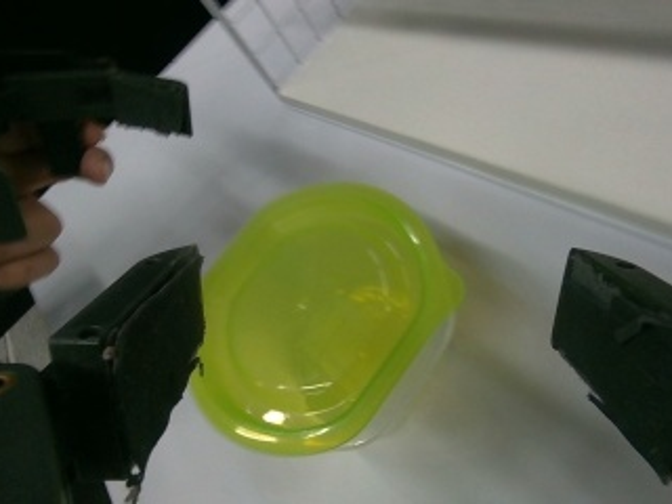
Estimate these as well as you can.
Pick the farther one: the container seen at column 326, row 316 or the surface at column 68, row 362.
The container seen at column 326, row 316.
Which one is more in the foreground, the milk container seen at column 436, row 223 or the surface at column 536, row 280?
The camera can't see the milk container from here.
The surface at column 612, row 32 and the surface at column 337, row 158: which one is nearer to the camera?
The surface at column 612, row 32.
